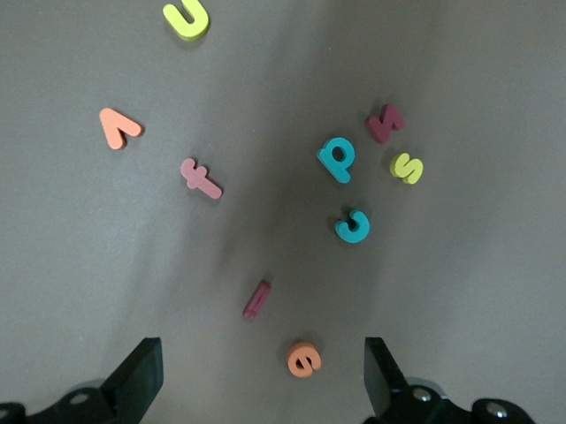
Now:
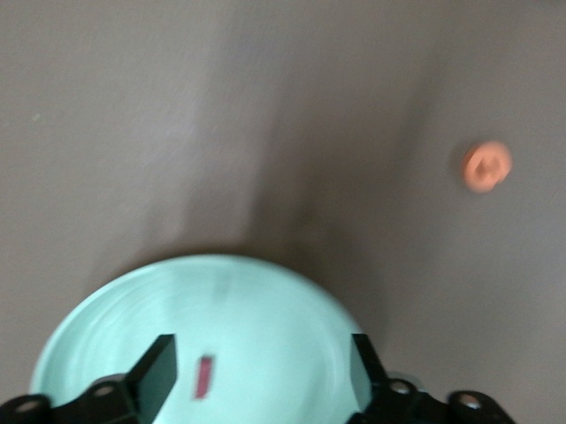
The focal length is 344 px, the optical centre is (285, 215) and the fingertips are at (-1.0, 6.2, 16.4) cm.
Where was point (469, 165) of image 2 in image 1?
[290, 359]
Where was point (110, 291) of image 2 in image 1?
out of view
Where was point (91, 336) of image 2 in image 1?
out of view
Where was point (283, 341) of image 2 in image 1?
out of view
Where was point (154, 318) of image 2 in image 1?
out of view
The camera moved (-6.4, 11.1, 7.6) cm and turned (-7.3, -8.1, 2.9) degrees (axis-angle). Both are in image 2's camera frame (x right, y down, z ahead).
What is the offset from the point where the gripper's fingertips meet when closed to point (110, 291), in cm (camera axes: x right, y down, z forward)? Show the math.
Match in image 1: out of view, so can't triangulate
Depth by eye ≈ 18.0 cm
Right of the camera = (x − centre x) × depth ÷ focal length = (110 − 285) × 18.0 ÷ 344 = -9.2 cm
Down from the camera = (y − centre y) × depth ÷ focal length = (291 − 215) × 18.0 ÷ 344 = 4.0 cm
Offset = (right, down, depth) − fingertips = (-9.2, 4.0, 18.0) − (-1.0, 6.2, 16.4) = (-8.2, -2.2, 1.6) cm
Is that point where the fingertips would close? no
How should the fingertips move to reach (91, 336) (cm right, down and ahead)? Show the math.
Match in image 1: out of view, so can't triangulate
Depth by eye ≈ 19.7 cm
Right of the camera ≈ -11.3 cm
Down from the camera ≈ 7.0 cm
Offset = (right, down, depth) − fingertips = (-11.3, 7.0, 19.7) − (-1.0, 6.2, 16.4) = (-10.3, 0.8, 3.3) cm
Is that point where the fingertips would close? no
